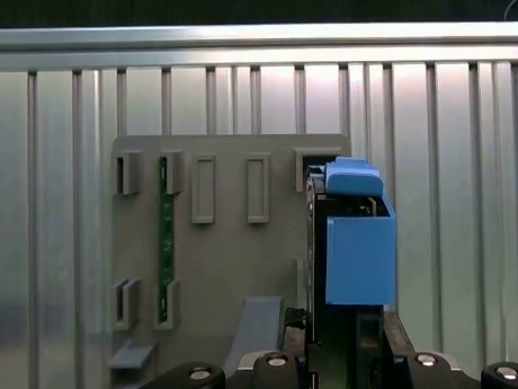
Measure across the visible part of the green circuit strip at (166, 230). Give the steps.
True size ≈ 13.4 cm
Edges: (166, 158), (166, 320)
Apparent size = 320 − 158 = 162 px
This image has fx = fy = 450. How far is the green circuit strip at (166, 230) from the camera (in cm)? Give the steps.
Distance = focal length × true size / apparent size = 450 × 13.4 / 162 = 37.2 cm
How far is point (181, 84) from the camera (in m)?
0.395
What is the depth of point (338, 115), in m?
0.401
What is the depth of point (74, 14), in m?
1.191
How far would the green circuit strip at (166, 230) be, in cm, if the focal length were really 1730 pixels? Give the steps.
Distance = focal length × true size / apparent size = 1730 × 13.4 / 162 = 143.1 cm
